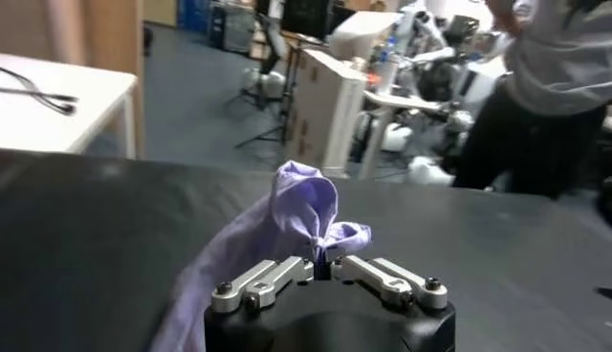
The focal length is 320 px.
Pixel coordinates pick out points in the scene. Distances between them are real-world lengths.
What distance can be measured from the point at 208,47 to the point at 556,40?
18.749 ft

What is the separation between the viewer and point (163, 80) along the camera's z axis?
3.572m

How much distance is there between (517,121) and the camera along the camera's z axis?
1.104 metres

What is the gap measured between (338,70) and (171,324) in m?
1.258

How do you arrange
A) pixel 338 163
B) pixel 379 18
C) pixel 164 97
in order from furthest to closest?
pixel 164 97
pixel 379 18
pixel 338 163

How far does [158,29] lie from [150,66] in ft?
9.605

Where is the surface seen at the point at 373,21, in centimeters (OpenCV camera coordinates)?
(52.6, -122.2, 245.5)

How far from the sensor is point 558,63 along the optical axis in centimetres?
99.6

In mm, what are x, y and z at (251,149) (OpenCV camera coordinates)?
(-440, -219, 2498)

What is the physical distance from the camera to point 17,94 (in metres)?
0.720

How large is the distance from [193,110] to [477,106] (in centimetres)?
240.2

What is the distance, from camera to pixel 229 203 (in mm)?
530

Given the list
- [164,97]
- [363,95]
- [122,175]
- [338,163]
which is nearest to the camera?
[122,175]

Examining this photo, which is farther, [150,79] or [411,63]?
[150,79]

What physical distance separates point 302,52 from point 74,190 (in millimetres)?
1568

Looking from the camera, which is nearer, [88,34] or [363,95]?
[363,95]

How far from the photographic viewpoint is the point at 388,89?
1.485 meters

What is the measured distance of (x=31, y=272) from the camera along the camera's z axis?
13.63 inches

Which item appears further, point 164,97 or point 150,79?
point 150,79

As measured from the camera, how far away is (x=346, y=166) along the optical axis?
2.582 metres

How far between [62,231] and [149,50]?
507.4 centimetres

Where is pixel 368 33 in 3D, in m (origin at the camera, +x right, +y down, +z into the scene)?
(0.457, -1.051, 2.298)

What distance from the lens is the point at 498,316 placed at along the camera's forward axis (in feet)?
1.447
